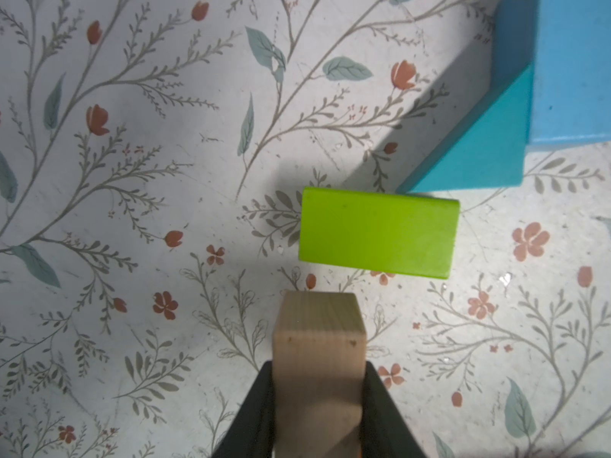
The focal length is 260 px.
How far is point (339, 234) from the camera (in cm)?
10.1
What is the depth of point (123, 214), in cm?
14.6
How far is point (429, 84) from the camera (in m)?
0.115
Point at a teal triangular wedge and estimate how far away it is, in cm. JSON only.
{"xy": [477, 158], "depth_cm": 9.1}
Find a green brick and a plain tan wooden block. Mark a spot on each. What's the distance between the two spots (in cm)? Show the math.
Green brick: at (383, 233), depth ≈ 9.8 cm
Plain tan wooden block: at (320, 336), depth ≈ 7.9 cm
Offset across the image ≈ 3.8 cm
Depth offset = 9.8 - 7.9 = 1.9 cm
Straight-line distance = √(offset across the image² + depth offset²) = √(3.8² + 1.9²) = 4.2 cm
